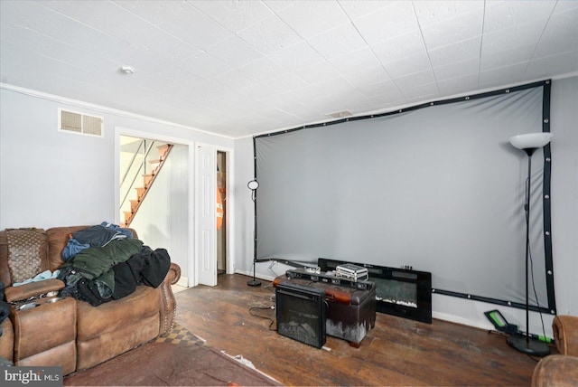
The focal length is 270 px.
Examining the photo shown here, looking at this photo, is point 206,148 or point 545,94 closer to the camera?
point 545,94

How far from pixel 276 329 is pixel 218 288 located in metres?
1.58

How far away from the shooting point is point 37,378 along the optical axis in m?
1.67

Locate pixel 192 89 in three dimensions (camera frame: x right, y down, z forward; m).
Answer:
(-0.94, -1.01, 2.65)

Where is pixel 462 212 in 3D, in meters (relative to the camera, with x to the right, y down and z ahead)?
(1.83, 0.20, 2.85)

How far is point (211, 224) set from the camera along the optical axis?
412cm

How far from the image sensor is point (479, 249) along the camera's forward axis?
2758 mm

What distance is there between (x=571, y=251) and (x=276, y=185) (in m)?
3.35

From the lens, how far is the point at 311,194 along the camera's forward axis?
392cm

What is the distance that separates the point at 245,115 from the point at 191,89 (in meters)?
0.96

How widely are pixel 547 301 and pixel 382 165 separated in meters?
1.98

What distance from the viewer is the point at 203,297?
3670 millimetres

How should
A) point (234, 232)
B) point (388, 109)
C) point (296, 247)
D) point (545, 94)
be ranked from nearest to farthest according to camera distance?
1. point (545, 94)
2. point (388, 109)
3. point (296, 247)
4. point (234, 232)

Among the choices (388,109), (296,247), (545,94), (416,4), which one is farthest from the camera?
(296,247)

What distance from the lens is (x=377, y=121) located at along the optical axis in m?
3.37

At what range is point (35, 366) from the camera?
68.9 inches

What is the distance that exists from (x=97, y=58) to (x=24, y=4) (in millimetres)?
572

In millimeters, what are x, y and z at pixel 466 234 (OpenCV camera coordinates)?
(1854, 429, 2820)

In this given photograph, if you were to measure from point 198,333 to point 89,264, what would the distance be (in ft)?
3.90

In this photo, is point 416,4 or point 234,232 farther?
point 234,232

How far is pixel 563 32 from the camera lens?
5.77ft

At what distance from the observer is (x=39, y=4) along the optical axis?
4.76ft
